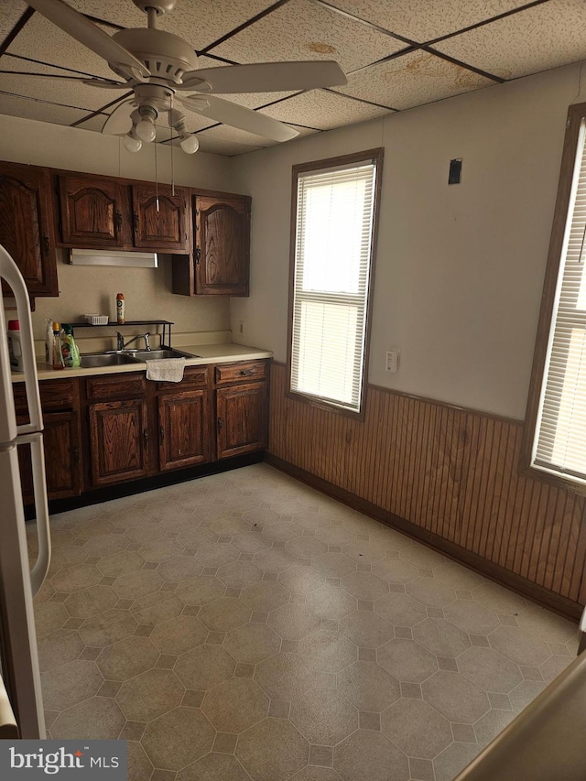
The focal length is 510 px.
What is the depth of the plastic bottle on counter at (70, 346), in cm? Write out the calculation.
Edges: (64, 324), (73, 368)
True size ≈ 30.6 cm
Size in the image = √((73 − 64)² + (368 − 324)²) = 45 px
Distance from the camera = focal length × true size / size in the image = 510 × 30.6 / 45 = 346.8 cm
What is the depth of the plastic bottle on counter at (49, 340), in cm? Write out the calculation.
Edges: (49, 320), (48, 365)
True size ≈ 30.5 cm
Size in the image = √((49 − 48)² + (365 − 320)²) = 45 px
Distance from the camera = focal length × true size / size in the image = 510 × 30.5 / 45 = 345.7 cm
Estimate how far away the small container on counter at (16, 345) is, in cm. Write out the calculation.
Edges: (12, 319), (17, 371)
True size ≈ 32.7 cm
Size in the image = √((17 − 12)² + (371 − 319)²) = 52 px
Distance from the camera = focal length × true size / size in the image = 510 × 32.7 / 52 = 320.7 cm
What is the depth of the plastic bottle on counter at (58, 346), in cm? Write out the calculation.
Edges: (54, 322), (58, 369)
True size ≈ 31.2 cm
Size in the image = √((58 − 54)² + (369 − 322)²) = 47 px
Distance from the camera = focal length × true size / size in the image = 510 × 31.2 / 47 = 338.6 cm
